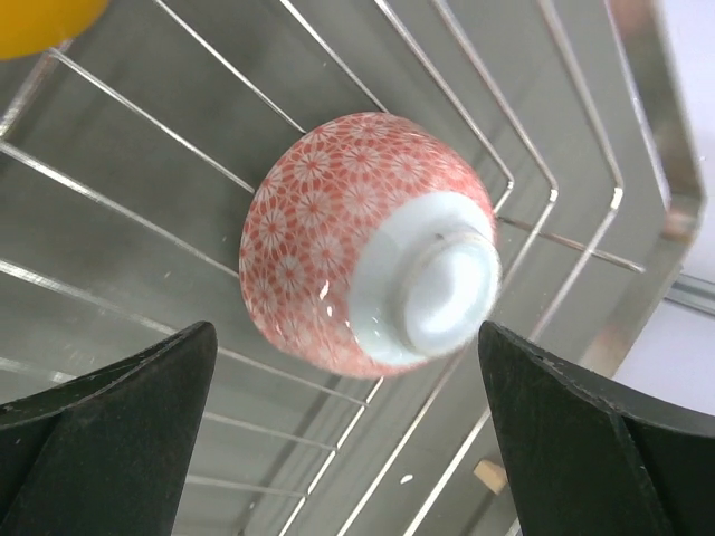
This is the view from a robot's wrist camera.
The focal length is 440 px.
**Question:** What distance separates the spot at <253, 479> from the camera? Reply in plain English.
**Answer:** The camera sees the spot at <253, 479> at a depth of 245 millimetres.

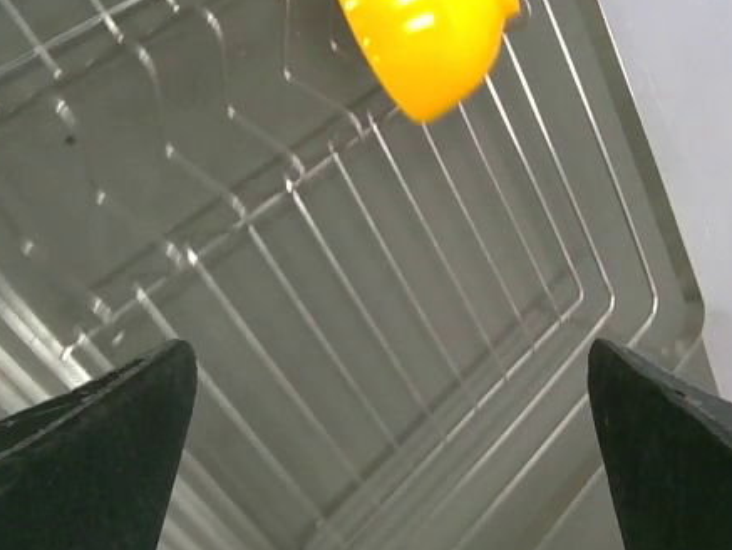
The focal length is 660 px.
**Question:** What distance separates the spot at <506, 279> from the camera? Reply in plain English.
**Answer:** The camera sees the spot at <506, 279> at a depth of 457 millimetres.

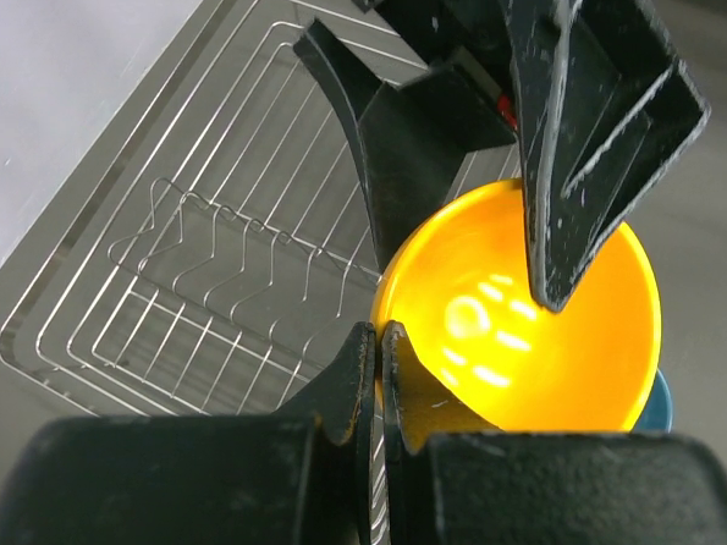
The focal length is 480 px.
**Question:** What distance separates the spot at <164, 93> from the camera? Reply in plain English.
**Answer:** The camera sees the spot at <164, 93> at a depth of 525 millimetres.

